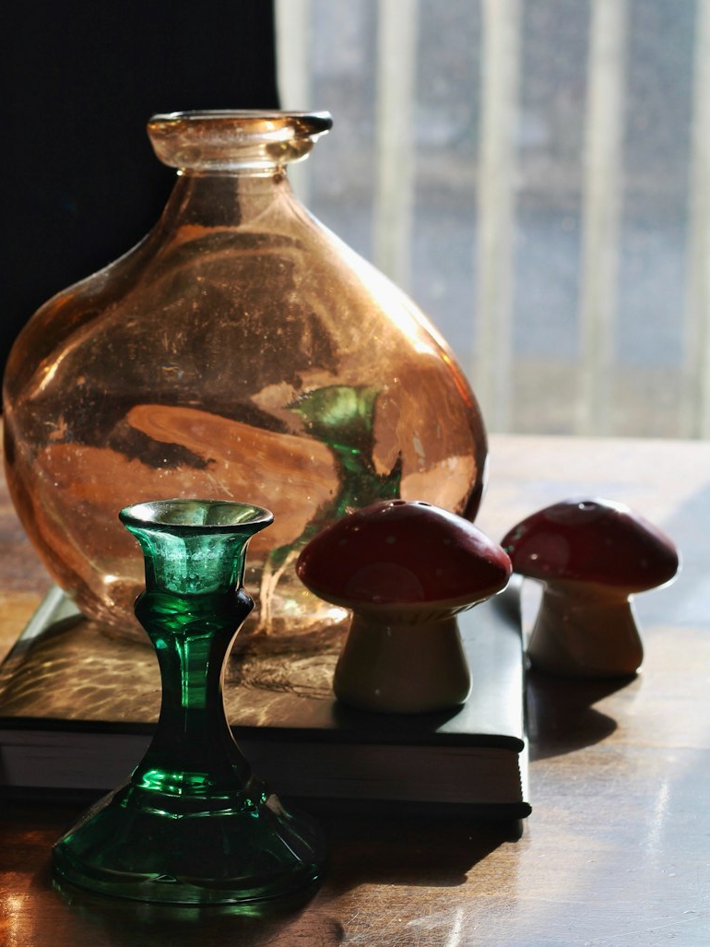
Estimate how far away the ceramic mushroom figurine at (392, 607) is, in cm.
91.7
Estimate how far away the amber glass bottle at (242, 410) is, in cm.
98.5
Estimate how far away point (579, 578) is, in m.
1.021
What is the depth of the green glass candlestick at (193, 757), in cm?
85.6
